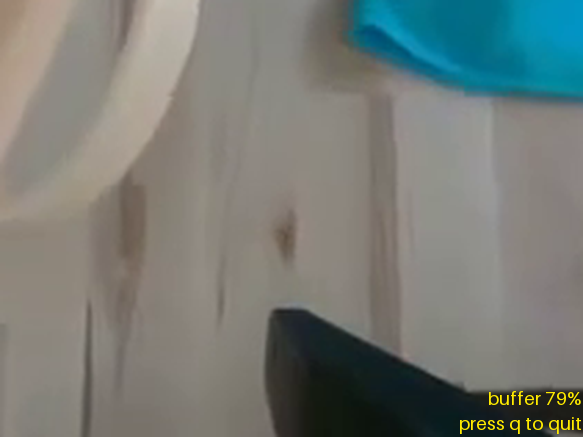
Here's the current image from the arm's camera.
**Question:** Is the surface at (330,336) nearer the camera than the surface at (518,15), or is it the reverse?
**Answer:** surface at (330,336)

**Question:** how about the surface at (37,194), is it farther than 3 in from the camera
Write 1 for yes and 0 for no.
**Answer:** 1

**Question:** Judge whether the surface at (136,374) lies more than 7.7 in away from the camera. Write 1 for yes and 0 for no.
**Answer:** 1

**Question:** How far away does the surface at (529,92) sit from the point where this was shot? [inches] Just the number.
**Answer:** 17.3

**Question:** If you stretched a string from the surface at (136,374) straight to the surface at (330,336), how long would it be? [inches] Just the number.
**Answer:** 11.1

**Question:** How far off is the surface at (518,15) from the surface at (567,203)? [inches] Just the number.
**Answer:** 3.3

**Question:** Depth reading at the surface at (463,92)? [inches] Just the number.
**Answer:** 17.1

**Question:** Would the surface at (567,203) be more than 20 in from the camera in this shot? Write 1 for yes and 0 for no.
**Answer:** 0

